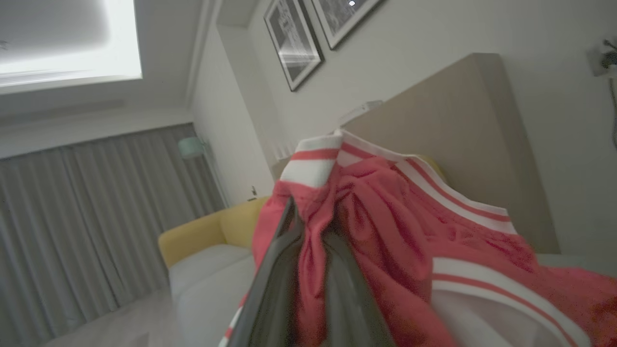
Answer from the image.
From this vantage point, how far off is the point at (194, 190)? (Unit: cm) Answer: approx. 344.3 centimeters
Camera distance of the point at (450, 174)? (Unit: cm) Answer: approx. 80.6 centimeters
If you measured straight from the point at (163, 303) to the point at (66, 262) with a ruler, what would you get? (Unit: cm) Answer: approx. 139.1 centimeters
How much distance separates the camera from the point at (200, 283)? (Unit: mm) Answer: approx. 1261 millimeters
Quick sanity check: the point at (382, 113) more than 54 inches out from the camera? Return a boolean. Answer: false
